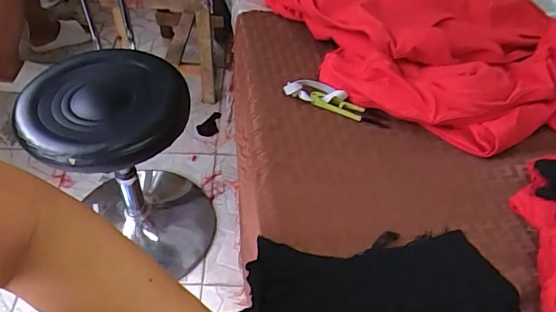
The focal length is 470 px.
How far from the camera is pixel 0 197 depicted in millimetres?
291

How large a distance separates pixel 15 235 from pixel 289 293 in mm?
222

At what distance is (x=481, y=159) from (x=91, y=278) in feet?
1.41

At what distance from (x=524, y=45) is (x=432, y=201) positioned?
0.34 meters

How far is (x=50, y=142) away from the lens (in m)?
0.82

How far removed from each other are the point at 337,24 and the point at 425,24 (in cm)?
11.7

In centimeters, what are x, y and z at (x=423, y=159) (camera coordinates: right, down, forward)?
(16.6, 0.3, 53.8)

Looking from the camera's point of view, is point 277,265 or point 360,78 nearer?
point 277,265

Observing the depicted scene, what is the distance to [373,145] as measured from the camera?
0.55 meters

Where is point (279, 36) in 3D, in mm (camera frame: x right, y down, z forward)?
(2, -175, 682)

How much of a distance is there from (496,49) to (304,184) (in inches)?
14.09

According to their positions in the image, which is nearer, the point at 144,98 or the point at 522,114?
the point at 522,114

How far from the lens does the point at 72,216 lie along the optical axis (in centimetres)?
34.3

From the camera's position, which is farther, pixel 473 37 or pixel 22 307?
pixel 22 307

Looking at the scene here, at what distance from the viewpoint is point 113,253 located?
13.13 inches

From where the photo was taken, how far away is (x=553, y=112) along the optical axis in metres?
0.57

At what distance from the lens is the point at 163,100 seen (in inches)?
35.15

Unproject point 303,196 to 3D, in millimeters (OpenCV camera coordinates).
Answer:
(27, 42, 492)

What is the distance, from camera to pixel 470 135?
545mm

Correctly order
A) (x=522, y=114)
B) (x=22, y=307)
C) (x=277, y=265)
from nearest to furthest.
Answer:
1. (x=277, y=265)
2. (x=522, y=114)
3. (x=22, y=307)

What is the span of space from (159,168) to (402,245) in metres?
1.01

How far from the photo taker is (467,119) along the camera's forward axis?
1.781ft

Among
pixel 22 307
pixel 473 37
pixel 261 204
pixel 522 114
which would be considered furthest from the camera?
pixel 22 307
